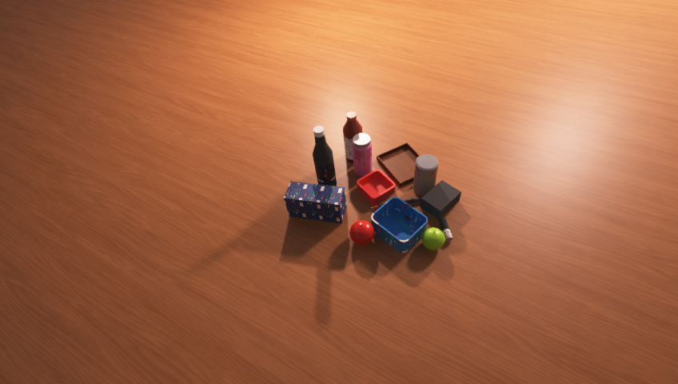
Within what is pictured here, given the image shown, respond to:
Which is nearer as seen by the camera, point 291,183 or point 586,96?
point 291,183

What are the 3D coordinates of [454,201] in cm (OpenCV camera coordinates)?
(33.9, 2.7, 113.6)

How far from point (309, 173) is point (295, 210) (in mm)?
189

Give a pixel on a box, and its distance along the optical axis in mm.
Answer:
[440,199], 1123 mm

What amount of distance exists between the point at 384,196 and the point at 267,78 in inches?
33.13

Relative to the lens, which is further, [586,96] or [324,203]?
[586,96]

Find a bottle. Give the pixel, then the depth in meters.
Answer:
(323, 159), 1.132 meters

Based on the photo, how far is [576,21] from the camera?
1.765 metres

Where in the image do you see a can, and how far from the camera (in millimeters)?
[424,174], 1111 millimeters

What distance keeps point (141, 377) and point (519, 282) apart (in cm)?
95.1

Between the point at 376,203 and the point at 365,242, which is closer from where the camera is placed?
the point at 365,242

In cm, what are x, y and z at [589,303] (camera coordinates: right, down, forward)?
(60.5, 26.9, 93.5)

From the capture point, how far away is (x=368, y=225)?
1.065 metres

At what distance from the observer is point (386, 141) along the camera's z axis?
136.2cm

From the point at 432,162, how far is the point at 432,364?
20.92 inches

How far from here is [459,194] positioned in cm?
113.1

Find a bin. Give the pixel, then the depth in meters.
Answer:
[399,224], 1.127 meters

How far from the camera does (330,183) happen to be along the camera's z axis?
121.6 cm

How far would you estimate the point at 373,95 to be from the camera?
5.044 feet

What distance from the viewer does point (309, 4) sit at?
211.0 cm

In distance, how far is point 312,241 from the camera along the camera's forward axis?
3.672 ft
